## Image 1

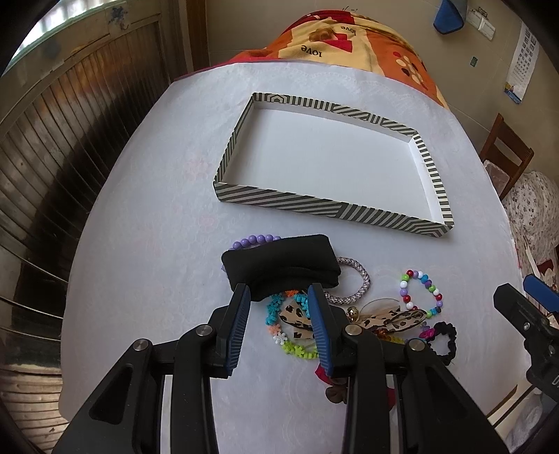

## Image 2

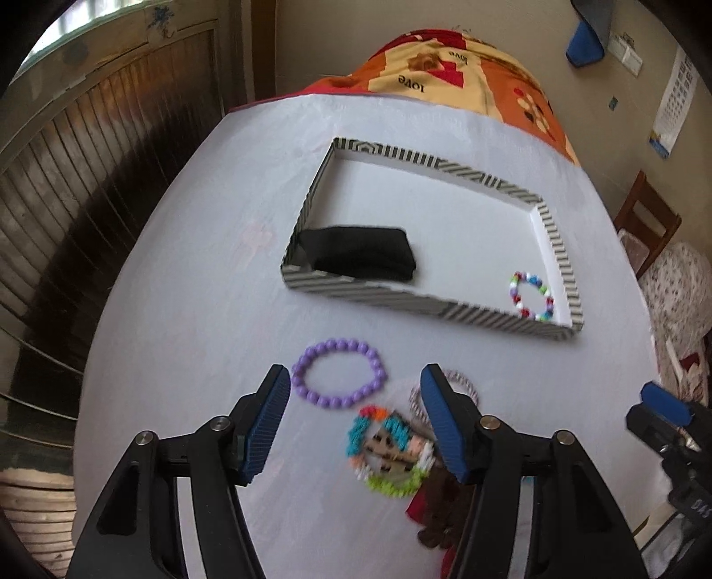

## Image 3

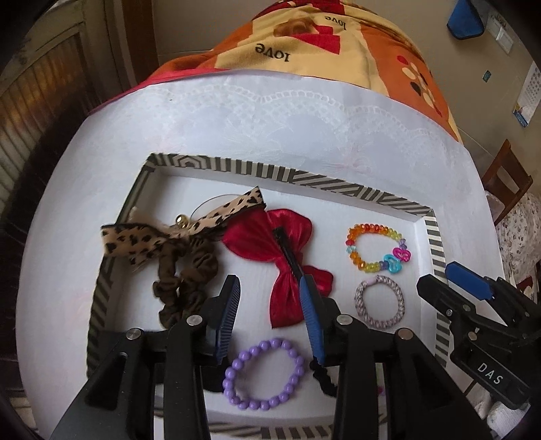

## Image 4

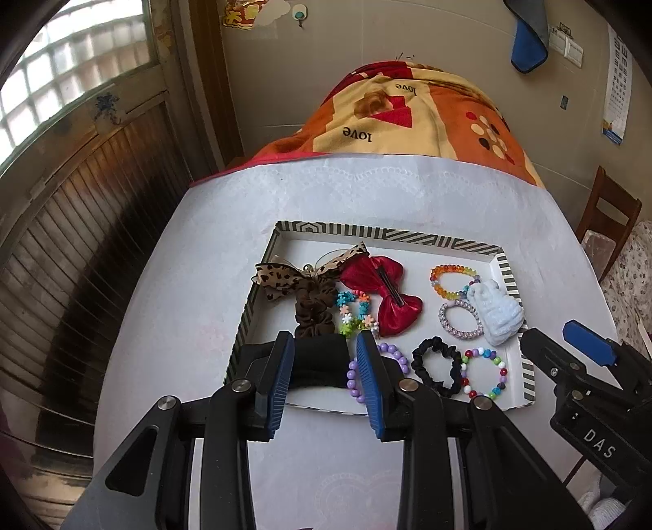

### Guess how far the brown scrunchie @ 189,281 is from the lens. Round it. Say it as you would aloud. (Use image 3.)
Fourteen centimetres

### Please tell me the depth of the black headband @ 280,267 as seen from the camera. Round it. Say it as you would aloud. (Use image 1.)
Nineteen centimetres

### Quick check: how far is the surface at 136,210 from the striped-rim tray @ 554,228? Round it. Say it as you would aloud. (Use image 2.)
Sixty-five centimetres

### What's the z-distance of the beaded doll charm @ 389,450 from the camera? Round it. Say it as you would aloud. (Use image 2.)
Eighteen centimetres

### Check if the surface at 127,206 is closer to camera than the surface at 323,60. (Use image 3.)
Yep

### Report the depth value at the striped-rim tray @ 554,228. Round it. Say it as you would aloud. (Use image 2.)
Thirty centimetres

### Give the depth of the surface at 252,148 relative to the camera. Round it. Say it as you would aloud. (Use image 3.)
Twenty-one centimetres

